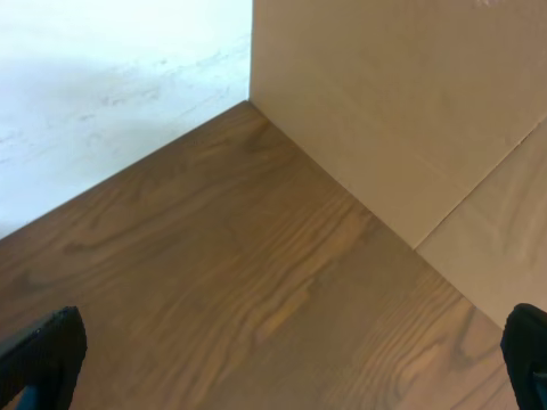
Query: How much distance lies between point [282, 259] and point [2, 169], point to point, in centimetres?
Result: 38 cm
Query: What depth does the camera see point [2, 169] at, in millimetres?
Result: 480 mm
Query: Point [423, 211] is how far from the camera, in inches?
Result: 20 in
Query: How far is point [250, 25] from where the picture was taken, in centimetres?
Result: 59 cm
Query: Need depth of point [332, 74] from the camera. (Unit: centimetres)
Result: 50 cm
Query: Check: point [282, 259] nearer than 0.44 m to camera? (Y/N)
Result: N
